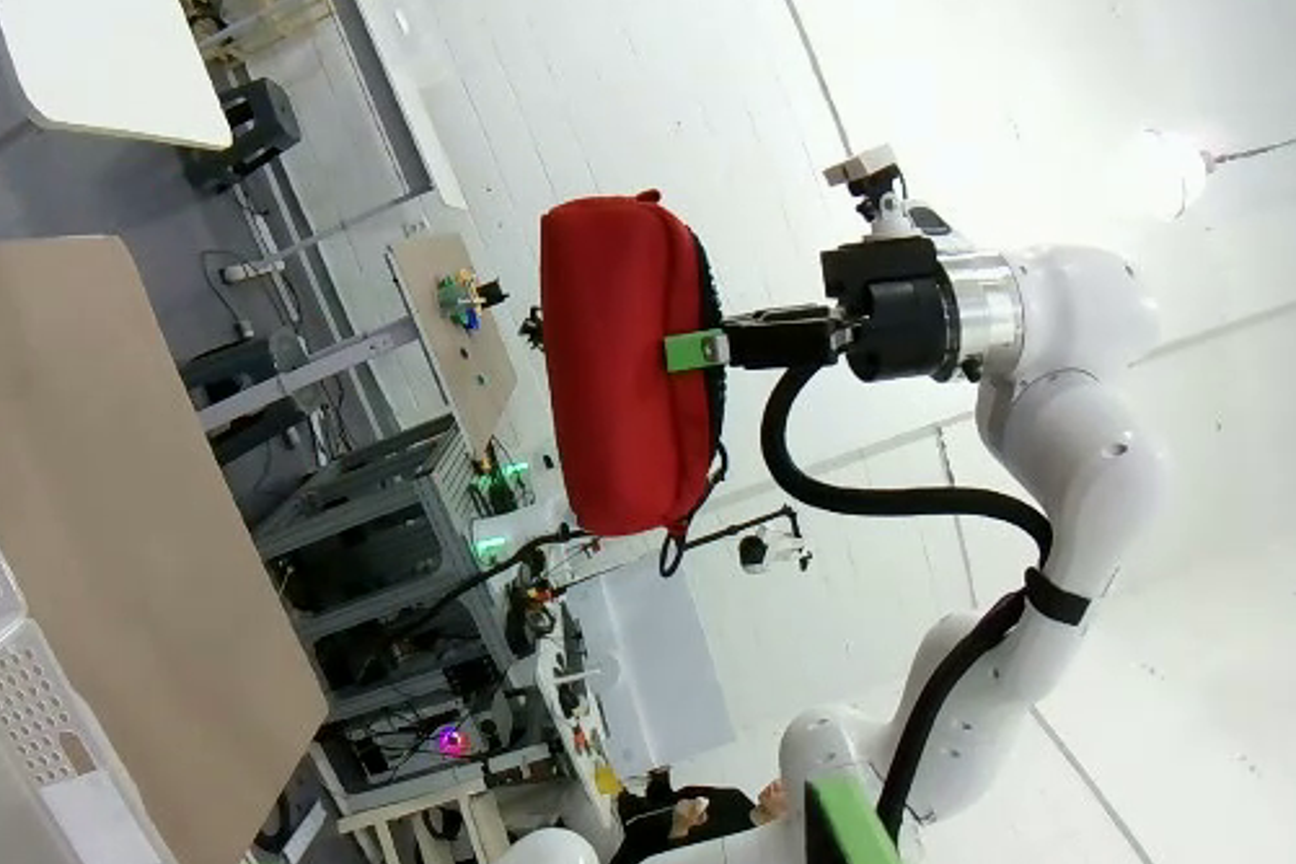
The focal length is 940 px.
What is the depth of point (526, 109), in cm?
361.7
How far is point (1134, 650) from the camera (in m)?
3.600
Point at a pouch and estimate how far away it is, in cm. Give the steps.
Pixel: (627, 363)
Edge pixels: (618, 197), (646, 532)
Size in pixels = √((646 - 618)² + (532 - 197)²) = 336 px
Physical size ≈ 20.5 cm
Distance from the camera = focal length × physical size / size in pixels = 940 × 20.5 / 336 = 57.4 cm
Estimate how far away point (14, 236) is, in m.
2.032
